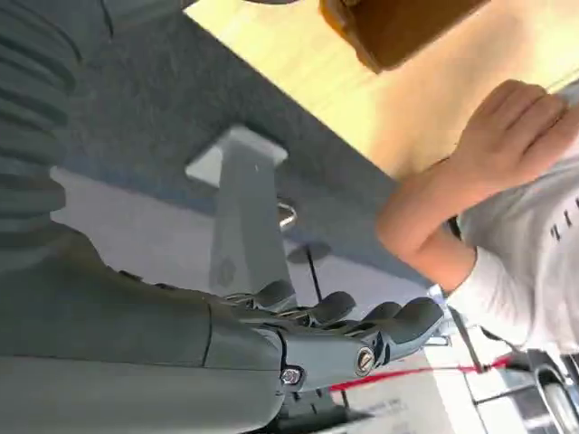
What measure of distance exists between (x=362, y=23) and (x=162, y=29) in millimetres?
1040

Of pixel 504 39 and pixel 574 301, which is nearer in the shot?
pixel 504 39

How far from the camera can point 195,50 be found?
3.896ft

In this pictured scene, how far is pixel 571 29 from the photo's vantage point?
419 millimetres

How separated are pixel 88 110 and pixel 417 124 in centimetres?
115.5

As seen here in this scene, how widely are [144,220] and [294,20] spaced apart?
169.4 cm

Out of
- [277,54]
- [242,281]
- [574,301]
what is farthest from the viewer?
[242,281]

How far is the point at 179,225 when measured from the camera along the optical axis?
1.985 metres

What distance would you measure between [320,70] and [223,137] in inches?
44.60

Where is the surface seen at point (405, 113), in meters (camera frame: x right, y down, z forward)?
(0.142, -0.126, 0.464)

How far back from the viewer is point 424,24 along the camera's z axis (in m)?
0.208

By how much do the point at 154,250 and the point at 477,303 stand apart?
5.974ft

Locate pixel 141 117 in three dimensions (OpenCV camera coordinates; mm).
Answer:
(-493, -333, 1366)

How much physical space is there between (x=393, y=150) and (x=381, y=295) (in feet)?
11.758

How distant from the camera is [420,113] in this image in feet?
1.543

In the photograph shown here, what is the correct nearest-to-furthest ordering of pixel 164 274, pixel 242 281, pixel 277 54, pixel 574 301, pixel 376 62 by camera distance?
pixel 376 62 → pixel 277 54 → pixel 574 301 → pixel 242 281 → pixel 164 274

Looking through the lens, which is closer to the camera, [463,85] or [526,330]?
[463,85]

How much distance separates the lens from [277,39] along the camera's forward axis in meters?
0.346

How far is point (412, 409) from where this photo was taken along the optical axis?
520.2cm

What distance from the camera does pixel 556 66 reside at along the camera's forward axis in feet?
1.524

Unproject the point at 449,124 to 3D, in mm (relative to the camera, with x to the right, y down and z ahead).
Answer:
(212, -123, 502)

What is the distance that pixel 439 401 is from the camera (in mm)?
5030

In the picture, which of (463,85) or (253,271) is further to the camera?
(253,271)
